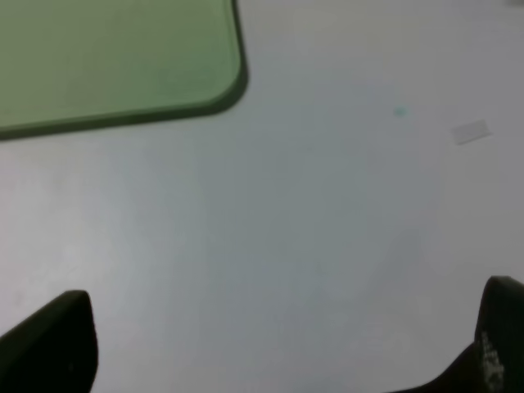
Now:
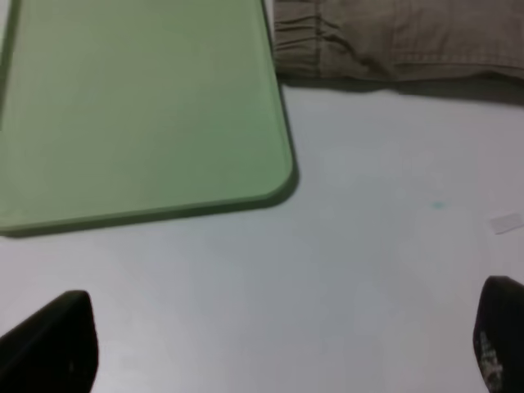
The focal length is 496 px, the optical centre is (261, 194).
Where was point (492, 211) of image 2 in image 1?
[456, 118]
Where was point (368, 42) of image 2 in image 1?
out of view
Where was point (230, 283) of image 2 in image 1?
[172, 201]
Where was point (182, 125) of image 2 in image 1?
[110, 10]
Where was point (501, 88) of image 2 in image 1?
out of view
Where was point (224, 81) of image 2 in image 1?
out of view
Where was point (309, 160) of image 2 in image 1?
[260, 56]
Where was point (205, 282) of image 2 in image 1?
[144, 200]
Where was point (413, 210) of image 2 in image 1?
[372, 118]
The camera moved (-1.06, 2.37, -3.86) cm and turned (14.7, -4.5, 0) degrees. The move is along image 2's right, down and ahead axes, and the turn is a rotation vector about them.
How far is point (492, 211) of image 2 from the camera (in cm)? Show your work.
In image 1: (456, 118)
Lens distortion: small
Corrected for the turn = (456, 118) rotated by (-14.7, 4.5, 0) degrees = (501, 246)
Shift in y = 246 − 211 = 35 px
Pixels from centre = 246 − 194 = 52 px
Depth = (focal length × move down − pixels from centre × move ahead) / shift = (496 × 2.37 − 52 × (-3.86)) / 35 = (1175.52 − (-200.72)) / 35 = 1376.24 / 35 = 39.3 cm
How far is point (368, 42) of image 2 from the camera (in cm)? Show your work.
In image 1: out of view, so can't triangulate
Depth by eye ≈ 42.2 cm
